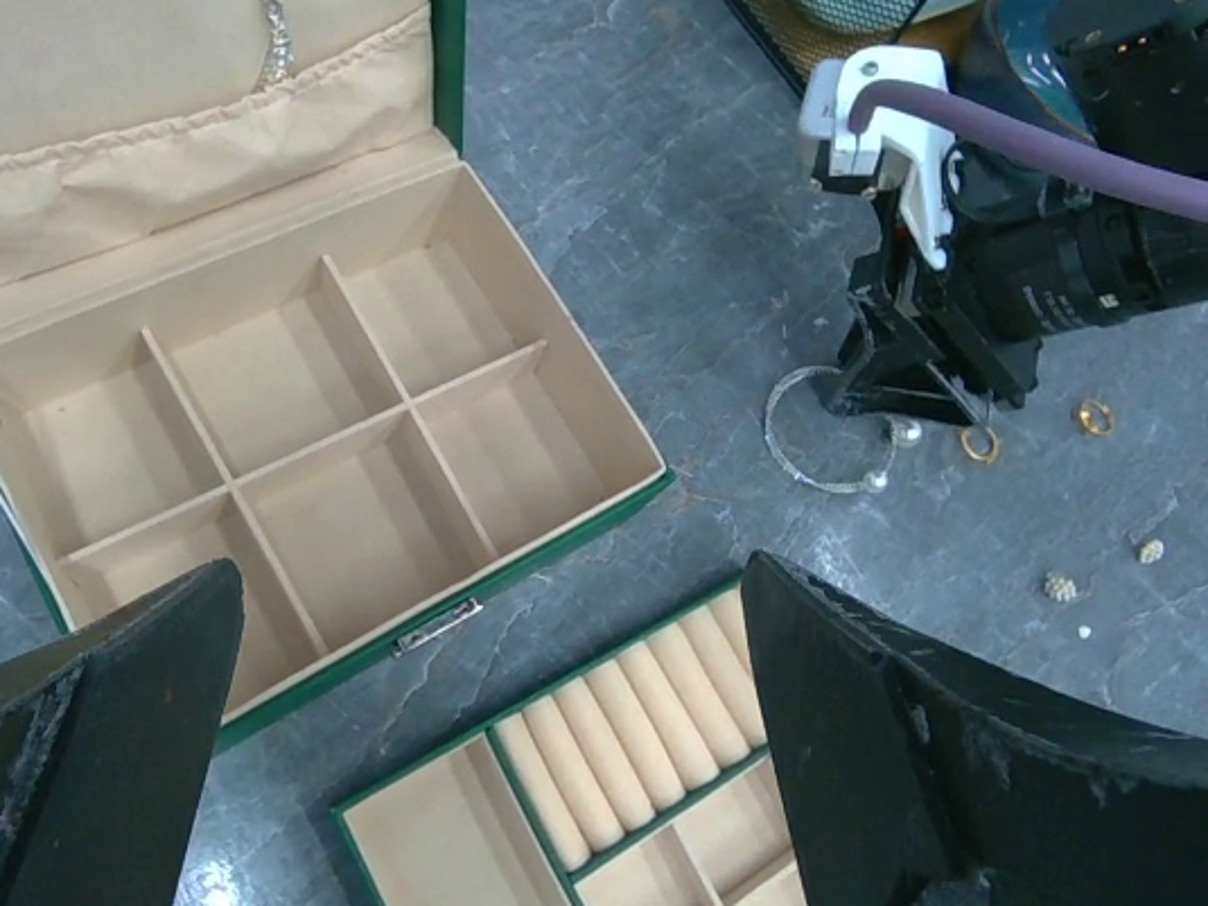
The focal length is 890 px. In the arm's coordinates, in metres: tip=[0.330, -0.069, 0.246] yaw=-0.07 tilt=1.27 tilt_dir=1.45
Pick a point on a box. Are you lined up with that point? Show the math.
Box: at (527, 882)
Spot straight below the gripper: (409, 726)
Gap right in the picture ≈ 0.048 m
Gap up in the picture ≈ -0.060 m
Picture right, in the arm's axes = (cos(yaw), sin(yaw)) = (cos(-0.07), sin(-0.07)) = (0.998, -0.070)
Picture up, in the arm's axes = (-sin(yaw), cos(yaw)) = (0.070, 0.998)
Move = gap right · picture right + gap up · picture up = 0.048 · (0.998, -0.070) + (-0.060) · (0.070, 0.998) = (0.044, -0.063) m
Target = tip + move = (0.330, -0.069) + (0.044, -0.063) = (0.374, -0.132) m
Distance to move = √(0.044² + (-0.063)²) = 0.077 m
Lined up (within 0.02 m)? 0.077 ≥ 0.02, so no
